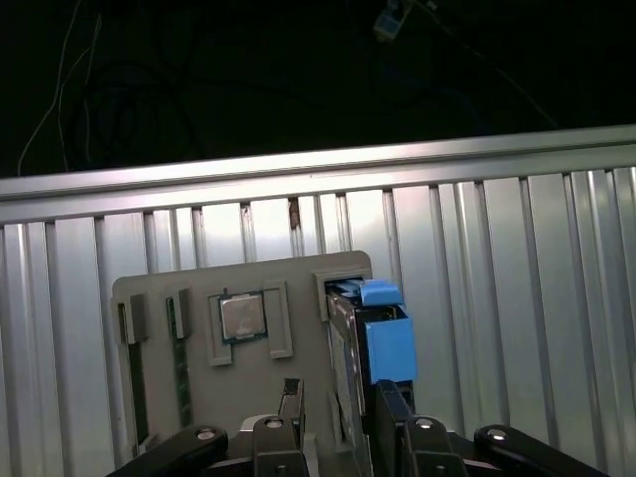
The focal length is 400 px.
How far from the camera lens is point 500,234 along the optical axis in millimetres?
337

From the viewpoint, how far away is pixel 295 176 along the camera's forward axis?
0.33 meters

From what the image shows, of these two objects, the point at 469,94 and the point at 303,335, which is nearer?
the point at 303,335

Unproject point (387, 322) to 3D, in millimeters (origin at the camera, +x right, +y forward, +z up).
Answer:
(30, 168, -36)

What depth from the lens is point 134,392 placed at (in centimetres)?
30.0

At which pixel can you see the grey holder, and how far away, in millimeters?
(299,279), 316 millimeters

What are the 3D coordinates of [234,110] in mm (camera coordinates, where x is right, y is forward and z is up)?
(-235, 1118, 360)

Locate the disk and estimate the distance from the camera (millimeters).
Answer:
(387, 343), 167 millimeters

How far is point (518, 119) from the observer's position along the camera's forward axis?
1133 mm

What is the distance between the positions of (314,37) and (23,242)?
3.363 ft

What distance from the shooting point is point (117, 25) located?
3.694ft

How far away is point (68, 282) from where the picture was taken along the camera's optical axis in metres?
0.32

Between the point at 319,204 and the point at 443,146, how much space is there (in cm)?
11.6

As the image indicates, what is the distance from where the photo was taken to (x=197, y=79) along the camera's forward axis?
3.678 feet

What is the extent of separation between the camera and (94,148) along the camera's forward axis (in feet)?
3.63

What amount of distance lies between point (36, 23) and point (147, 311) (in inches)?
49.50

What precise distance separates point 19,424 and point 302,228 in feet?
0.90

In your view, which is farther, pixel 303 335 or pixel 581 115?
pixel 581 115

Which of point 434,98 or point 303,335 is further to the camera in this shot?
point 434,98
